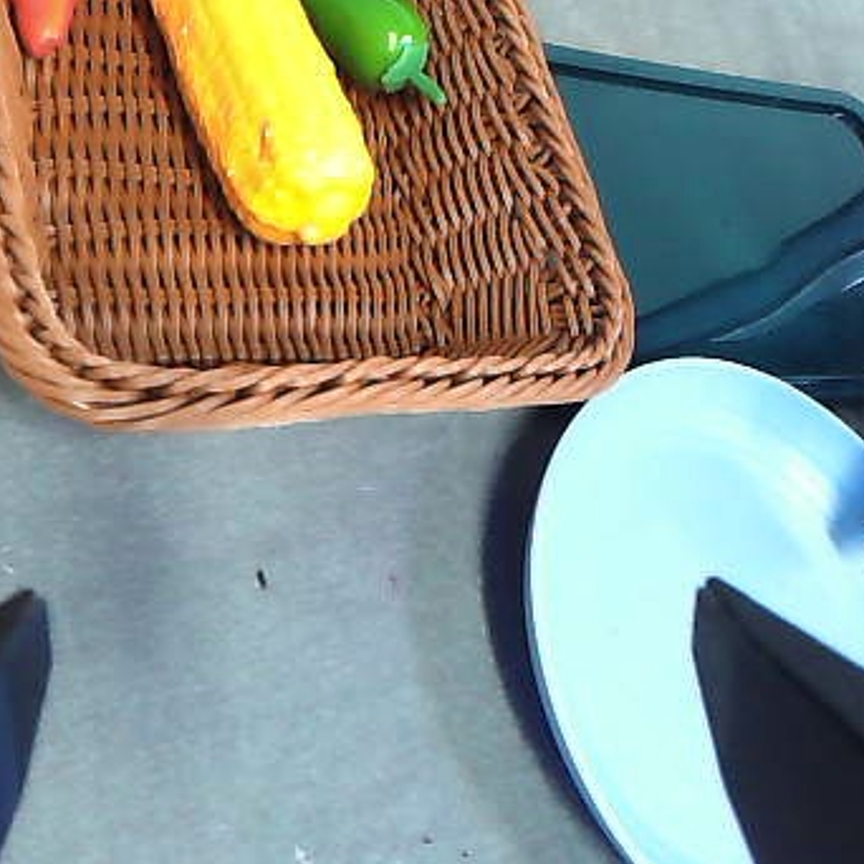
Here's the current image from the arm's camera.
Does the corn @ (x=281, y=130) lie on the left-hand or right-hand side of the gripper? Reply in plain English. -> Confirmed: left.
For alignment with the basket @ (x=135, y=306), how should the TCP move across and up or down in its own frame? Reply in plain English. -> In the gripper's frame, pointing the fingers straight at the basket @ (x=135, y=306) calls for a shift of 71 millimeters left and 37 millimeters down.
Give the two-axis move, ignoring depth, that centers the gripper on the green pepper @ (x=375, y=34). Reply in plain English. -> Approximately 1 millimeter to the left and 33 millimeters up.
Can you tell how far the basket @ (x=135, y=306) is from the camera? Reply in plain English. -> I'd say 334 millimeters.
